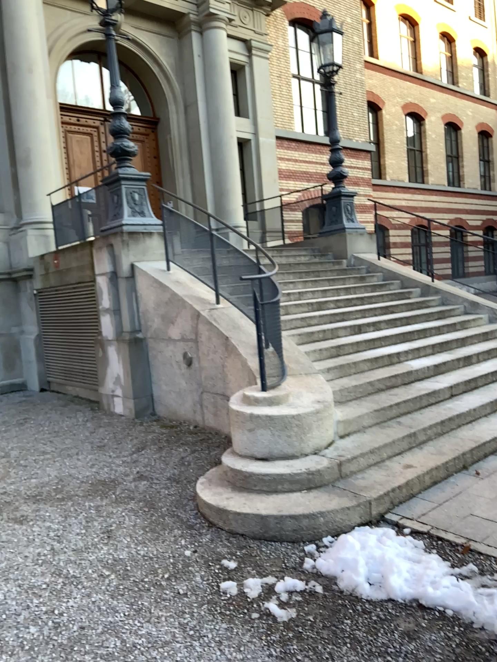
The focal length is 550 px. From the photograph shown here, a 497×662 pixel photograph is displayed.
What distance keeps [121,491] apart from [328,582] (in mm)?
1930

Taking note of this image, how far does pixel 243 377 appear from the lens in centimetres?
493

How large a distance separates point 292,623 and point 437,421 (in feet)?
8.56

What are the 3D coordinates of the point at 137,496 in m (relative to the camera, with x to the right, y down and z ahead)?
(-0.82, 1.29, 4.12)

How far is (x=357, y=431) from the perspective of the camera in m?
4.37

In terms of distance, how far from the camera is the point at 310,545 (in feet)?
10.7

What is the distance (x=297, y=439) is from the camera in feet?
13.2

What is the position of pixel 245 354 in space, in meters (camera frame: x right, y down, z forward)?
(-0.01, 0.27, 4.93)

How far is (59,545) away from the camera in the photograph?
344 centimetres

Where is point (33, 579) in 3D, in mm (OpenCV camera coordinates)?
(-1192, 1427, 3080)

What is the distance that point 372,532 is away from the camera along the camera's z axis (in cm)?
329

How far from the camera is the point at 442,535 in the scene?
3.26 m

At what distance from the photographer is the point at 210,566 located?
123 inches

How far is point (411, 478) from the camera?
153 inches

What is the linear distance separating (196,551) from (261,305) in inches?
71.4

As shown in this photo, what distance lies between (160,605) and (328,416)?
77.9 inches

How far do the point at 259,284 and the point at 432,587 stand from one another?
2.35 metres
